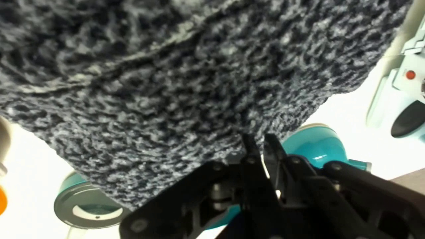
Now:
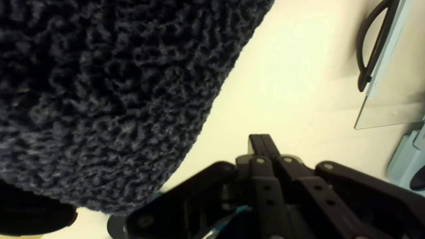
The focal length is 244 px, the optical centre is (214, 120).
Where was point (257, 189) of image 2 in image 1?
on the gripper
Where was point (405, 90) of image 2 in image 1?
hidden
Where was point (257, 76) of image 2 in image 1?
hidden
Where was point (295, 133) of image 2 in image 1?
hidden
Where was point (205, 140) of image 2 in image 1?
hidden
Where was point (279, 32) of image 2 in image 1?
out of view
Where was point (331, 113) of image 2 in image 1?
hidden
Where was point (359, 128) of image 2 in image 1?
hidden
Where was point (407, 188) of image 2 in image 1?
[389, 136]
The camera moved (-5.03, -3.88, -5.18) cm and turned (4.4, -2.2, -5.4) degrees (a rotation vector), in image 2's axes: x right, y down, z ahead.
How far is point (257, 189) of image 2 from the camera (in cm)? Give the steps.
Match in image 1: it moves with the camera, so can't triangulate
Estimated depth ≈ 9.7 cm
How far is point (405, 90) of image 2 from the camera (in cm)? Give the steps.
Match in image 1: hidden, so can't triangulate
Estimated depth ≈ 38.5 cm
